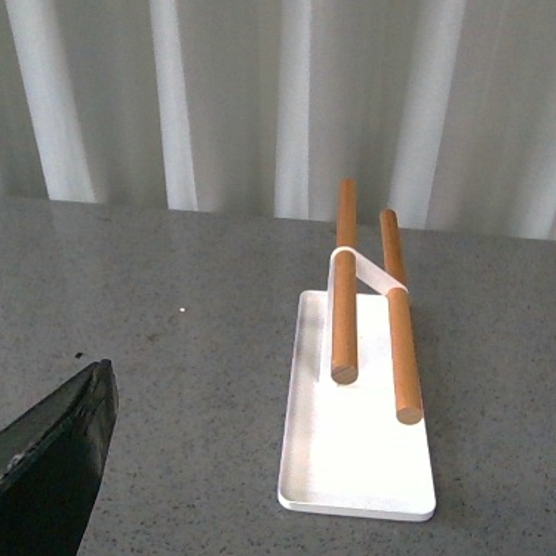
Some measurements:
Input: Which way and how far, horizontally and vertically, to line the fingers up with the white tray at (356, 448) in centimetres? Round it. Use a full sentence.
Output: In its own frame, the gripper should go toward the white tray at (356, 448) by 4 cm right and 27 cm down.
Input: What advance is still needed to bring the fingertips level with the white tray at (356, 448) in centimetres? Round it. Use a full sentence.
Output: The fingertips would draw even with the white tray at (356, 448) after a forward move of 23 cm.
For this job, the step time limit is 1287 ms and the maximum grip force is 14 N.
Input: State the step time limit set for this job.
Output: The step time limit is 1287 ms.
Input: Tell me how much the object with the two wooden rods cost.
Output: I can't tell what it cost from a photo.
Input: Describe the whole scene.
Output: A white tray-like base with two wooden rods held by a white bracket stands on a grey speckled surface. Pale curtain-like folds hang behind it, and a dark gripper part shows at the lower left edge.
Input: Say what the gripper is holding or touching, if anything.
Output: The visible part of the gripper doesn't appear to be holding or touching anything.
